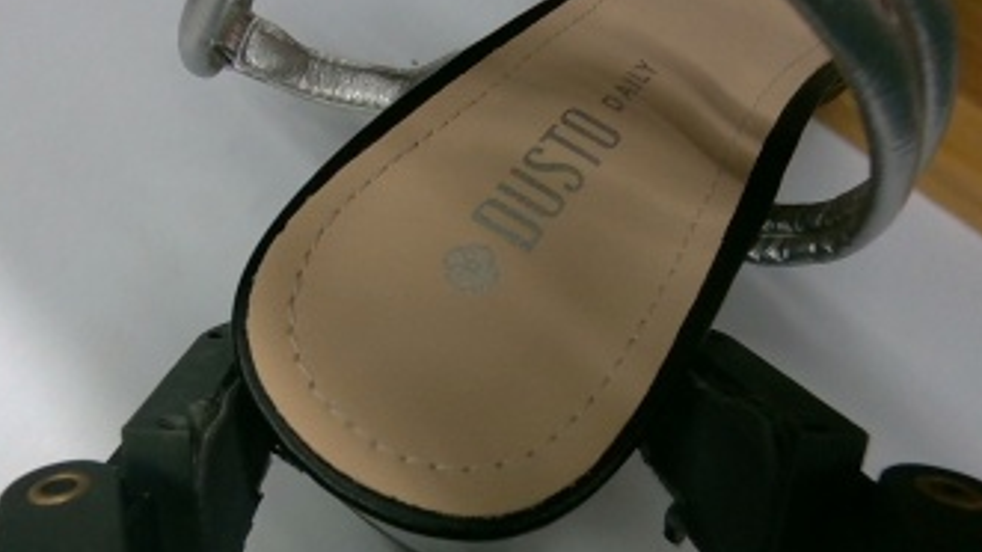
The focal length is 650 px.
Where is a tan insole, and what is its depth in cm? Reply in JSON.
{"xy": [482, 274], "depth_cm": 8.0}
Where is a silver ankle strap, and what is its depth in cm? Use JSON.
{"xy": [232, 40], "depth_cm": 12.5}
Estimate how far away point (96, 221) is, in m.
0.156
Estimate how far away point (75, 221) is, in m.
0.156
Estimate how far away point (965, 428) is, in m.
0.136
